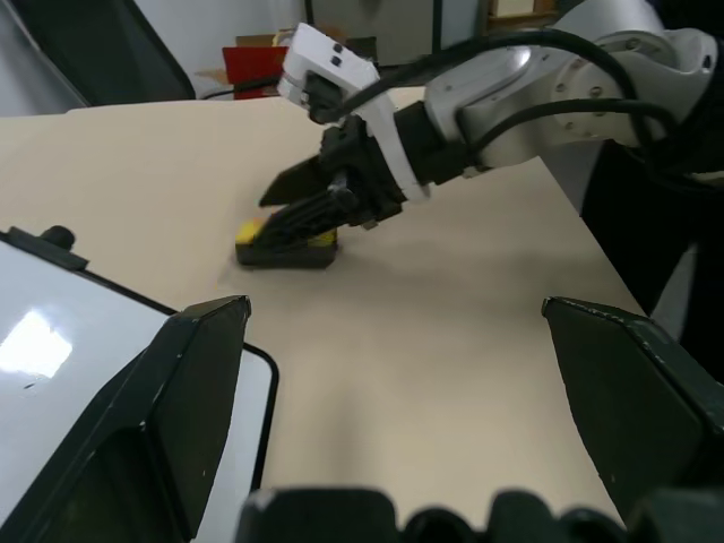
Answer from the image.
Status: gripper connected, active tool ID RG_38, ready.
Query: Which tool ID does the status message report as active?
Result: RG_38
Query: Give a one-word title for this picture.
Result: Robotics
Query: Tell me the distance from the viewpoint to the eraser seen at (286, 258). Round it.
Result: approx. 31 cm
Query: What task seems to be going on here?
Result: A robot arm seems to be picking up or setting down a black and yellow eraser on the table.
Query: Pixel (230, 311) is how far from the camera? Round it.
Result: approx. 9 cm
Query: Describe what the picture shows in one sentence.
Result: A white and black robot arm reaches over a pale table to a black and yellow block, with part of a whiteboard on the left and dark gripper fingers in the foreground.
